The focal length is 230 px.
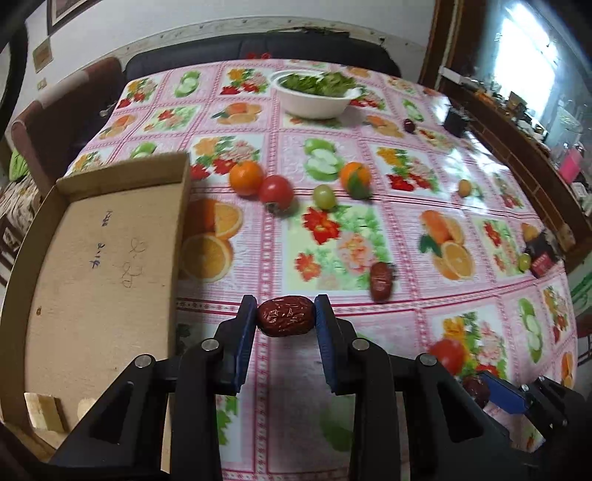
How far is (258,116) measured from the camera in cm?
31.8

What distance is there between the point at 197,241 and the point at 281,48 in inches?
54.67

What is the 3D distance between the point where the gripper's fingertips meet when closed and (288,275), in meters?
0.043

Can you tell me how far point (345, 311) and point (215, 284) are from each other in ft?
0.320

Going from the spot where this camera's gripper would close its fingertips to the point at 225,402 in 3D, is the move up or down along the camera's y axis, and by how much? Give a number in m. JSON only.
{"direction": "down", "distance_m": 0.066}

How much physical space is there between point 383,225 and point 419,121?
0.361 m

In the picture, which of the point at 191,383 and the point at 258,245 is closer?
the point at 191,383

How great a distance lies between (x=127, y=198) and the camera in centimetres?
20.4

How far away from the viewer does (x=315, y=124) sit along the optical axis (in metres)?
0.309

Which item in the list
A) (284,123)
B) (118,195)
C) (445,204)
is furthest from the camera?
(284,123)

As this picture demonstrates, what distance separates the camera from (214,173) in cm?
23.7

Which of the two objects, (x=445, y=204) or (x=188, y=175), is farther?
(x=445, y=204)

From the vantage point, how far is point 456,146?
33.0 cm

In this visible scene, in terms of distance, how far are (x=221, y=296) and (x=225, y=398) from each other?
0.073 m

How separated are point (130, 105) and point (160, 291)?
44.2 centimetres

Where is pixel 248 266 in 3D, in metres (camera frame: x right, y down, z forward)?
(-0.028, 0.018, 0.174)

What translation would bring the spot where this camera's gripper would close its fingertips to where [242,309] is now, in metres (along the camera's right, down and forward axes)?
(-0.020, -0.002, -0.025)

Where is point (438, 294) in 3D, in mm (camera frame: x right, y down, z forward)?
(135, 46, 164)

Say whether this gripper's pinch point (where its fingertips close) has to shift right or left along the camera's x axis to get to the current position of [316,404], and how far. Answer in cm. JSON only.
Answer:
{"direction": "right", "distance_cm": 2.1}

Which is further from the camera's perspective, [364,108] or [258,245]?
[364,108]

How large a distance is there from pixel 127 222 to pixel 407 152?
1.214 ft

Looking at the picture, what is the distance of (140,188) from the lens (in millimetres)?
213

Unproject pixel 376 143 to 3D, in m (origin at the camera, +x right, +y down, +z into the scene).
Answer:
(0.133, -0.145, 0.292)

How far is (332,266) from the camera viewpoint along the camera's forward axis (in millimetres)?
178

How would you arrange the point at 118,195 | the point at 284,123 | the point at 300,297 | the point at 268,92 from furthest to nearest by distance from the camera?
1. the point at 268,92
2. the point at 284,123
3. the point at 118,195
4. the point at 300,297

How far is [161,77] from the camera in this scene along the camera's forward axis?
35.1 cm

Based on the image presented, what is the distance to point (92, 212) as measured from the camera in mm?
190
